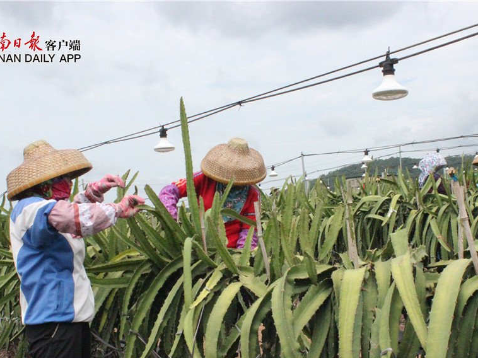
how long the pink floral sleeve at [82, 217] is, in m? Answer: It measures roughly 0.337 m.
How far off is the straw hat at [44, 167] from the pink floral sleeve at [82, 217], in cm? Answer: Just about 42.9 cm.
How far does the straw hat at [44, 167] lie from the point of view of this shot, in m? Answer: I'd say 3.406 m.
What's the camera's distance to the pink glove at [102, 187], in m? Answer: 3.683 m or so.
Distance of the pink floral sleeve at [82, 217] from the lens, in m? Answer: I'd estimate 3.186 m.
